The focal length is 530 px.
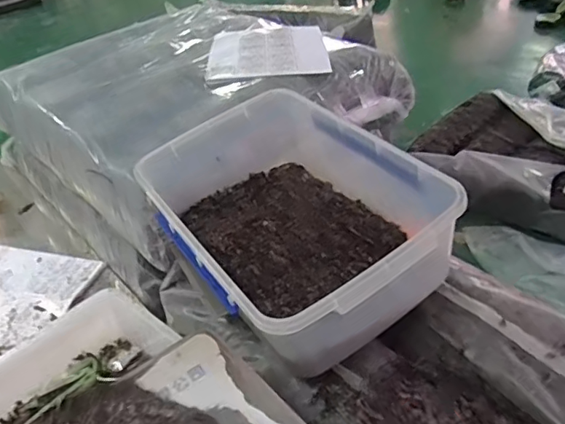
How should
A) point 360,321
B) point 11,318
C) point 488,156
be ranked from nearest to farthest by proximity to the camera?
1. point 360,321
2. point 11,318
3. point 488,156

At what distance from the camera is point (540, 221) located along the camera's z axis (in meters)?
2.038

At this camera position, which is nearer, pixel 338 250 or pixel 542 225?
pixel 338 250

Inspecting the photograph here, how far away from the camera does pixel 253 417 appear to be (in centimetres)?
52.6

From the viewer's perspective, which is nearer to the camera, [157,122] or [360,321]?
[360,321]

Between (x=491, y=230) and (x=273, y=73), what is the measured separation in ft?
4.441

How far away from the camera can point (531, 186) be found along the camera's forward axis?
78.26 inches

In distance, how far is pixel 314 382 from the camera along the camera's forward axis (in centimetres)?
69.3

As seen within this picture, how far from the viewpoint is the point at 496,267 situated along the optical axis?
6.254ft

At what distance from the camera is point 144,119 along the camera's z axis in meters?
1.028

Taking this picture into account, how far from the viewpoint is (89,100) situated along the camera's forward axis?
110.8cm

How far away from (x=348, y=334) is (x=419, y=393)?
0.113 meters

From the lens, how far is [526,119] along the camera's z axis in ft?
7.775

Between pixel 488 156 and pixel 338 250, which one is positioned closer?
pixel 338 250

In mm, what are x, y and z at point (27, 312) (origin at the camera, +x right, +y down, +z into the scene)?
(-507, 200, 1047)

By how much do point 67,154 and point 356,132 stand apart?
1.963 feet

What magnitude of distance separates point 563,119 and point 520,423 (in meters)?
1.991

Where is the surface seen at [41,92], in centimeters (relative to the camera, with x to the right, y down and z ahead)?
(-53.5, -26.4, 116.9)

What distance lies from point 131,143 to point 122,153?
3.1 cm

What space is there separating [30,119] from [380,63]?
2.552 feet

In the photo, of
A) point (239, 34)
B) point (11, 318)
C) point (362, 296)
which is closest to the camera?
point (362, 296)

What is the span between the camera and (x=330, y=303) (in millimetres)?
554

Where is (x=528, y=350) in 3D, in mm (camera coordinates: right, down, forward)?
(312, 175, 683)
